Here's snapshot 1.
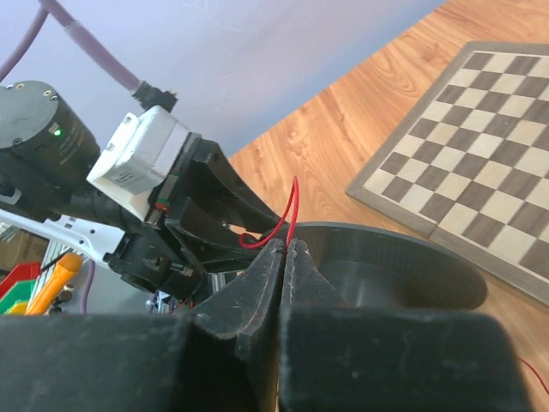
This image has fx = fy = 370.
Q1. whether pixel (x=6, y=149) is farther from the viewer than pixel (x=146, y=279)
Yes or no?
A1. no

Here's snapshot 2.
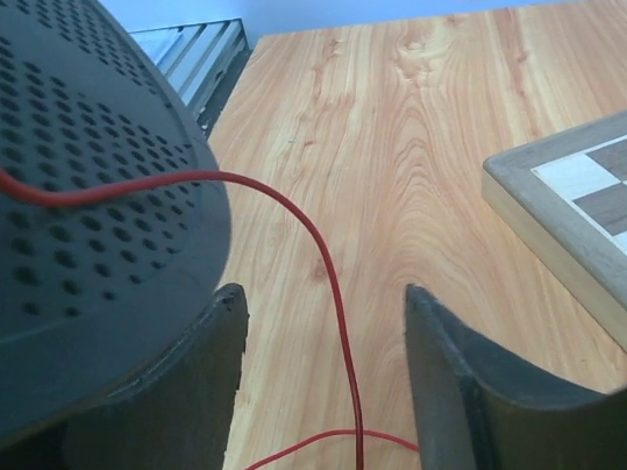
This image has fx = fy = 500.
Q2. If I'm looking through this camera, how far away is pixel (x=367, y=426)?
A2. 21.3cm

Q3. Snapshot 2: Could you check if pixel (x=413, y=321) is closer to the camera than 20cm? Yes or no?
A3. yes

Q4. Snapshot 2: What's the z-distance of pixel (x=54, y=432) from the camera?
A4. 5.0cm

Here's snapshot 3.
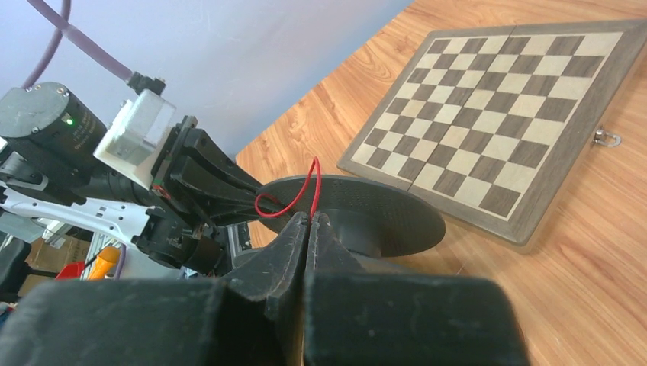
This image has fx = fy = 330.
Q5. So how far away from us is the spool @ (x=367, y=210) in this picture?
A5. 27.7cm

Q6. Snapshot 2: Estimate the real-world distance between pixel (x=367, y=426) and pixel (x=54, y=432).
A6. 18.2cm

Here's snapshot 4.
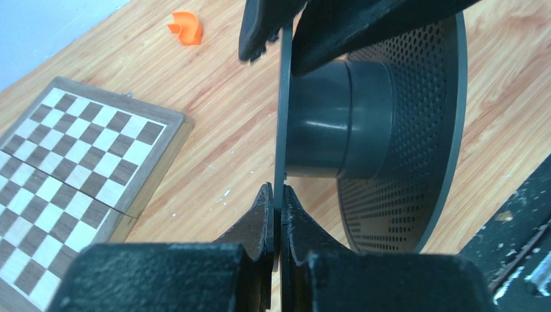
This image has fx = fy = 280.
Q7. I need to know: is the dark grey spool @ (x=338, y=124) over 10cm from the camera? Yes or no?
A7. yes

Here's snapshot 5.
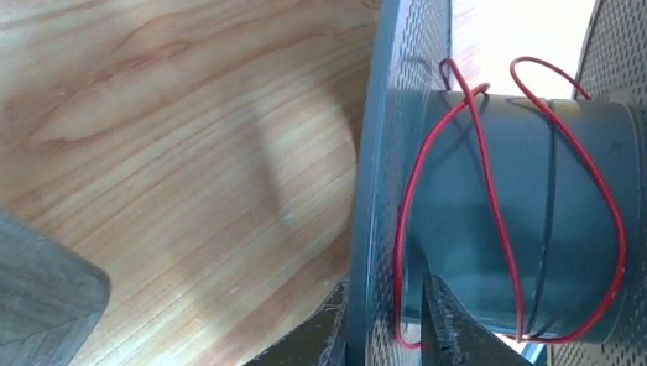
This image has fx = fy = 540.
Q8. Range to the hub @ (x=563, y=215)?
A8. 15.2cm

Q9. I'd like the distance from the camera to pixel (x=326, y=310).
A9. 11.1cm

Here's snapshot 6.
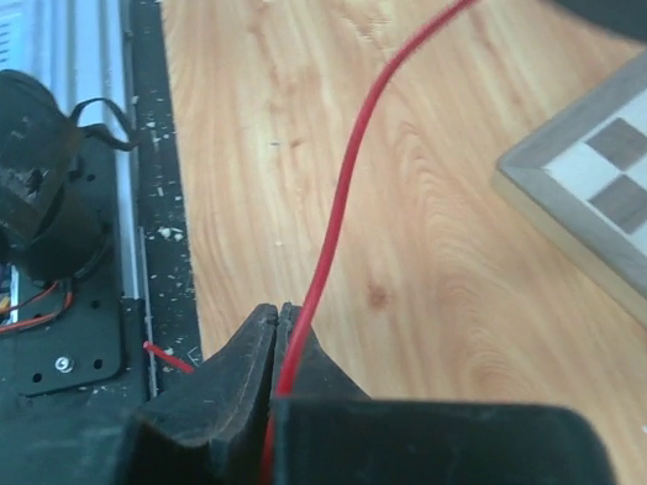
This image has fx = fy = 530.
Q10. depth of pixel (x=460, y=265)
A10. 34.0cm

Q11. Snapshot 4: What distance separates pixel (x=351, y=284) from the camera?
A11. 3.2cm

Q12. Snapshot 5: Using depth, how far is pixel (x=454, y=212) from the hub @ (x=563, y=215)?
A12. 3.3cm

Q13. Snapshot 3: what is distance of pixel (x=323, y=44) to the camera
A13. 71.9cm

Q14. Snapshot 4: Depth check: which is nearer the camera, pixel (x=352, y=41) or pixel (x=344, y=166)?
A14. pixel (x=352, y=41)

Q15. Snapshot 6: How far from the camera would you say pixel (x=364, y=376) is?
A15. 31.6cm

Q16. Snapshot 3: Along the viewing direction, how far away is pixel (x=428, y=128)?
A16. 44.6cm

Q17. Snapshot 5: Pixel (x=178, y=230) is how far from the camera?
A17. 16.1cm

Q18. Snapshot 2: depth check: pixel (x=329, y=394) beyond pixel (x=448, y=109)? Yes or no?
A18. no

